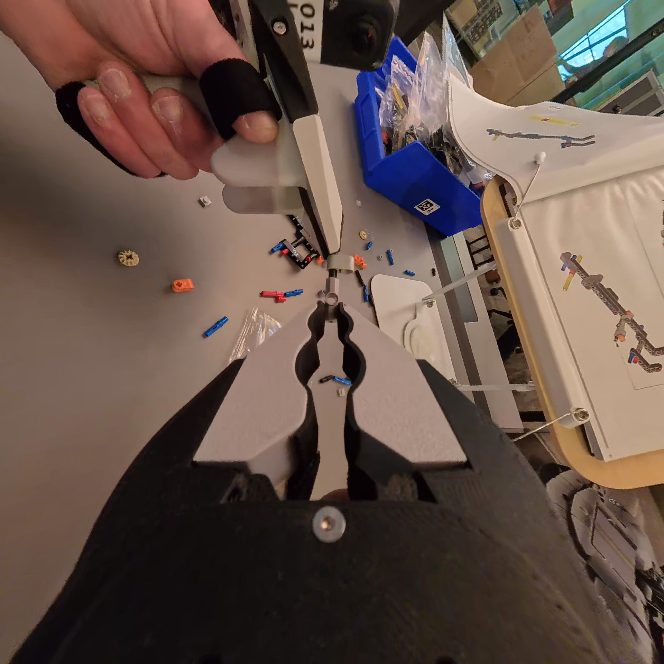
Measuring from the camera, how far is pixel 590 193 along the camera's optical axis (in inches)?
11.23

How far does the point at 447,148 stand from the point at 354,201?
0.160 meters

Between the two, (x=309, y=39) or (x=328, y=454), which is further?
(x=328, y=454)

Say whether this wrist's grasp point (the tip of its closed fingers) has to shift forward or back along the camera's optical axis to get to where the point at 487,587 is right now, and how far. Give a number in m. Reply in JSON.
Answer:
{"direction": "back", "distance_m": 0.110}

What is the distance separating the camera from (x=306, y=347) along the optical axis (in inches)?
3.96

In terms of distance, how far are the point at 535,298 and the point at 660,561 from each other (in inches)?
14.01

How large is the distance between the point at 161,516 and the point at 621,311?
38.3 centimetres

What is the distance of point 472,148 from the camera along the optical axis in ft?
1.169

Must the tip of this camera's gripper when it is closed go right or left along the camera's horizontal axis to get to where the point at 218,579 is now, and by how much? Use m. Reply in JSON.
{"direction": "left", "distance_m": 0.018}

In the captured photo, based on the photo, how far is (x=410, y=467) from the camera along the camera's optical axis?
0.063m

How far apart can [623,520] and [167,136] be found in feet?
1.992

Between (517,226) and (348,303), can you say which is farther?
(348,303)

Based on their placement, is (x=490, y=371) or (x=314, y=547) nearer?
(x=314, y=547)

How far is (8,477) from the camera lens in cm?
15.2

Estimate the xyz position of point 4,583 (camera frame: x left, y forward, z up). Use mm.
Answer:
(167, 142, -128)

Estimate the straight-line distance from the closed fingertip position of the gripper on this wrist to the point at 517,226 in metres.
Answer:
0.250

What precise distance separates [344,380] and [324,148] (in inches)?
8.99

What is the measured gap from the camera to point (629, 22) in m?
3.582

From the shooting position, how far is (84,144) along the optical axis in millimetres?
217

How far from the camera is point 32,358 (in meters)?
0.169

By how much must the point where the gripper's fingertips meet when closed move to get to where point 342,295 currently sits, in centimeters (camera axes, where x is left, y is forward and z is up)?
(-1.3, 20.4, 3.1)

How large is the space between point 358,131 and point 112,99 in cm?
44.5

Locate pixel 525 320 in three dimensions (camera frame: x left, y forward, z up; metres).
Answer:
(-0.197, 0.283, 0.012)

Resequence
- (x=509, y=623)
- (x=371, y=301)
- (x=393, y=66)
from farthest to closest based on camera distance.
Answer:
(x=393, y=66), (x=371, y=301), (x=509, y=623)

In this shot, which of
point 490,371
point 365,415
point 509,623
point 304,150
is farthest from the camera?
point 490,371

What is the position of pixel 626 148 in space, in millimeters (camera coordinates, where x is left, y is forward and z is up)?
(-294, 278, 183)

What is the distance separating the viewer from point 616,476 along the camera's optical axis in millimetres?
256
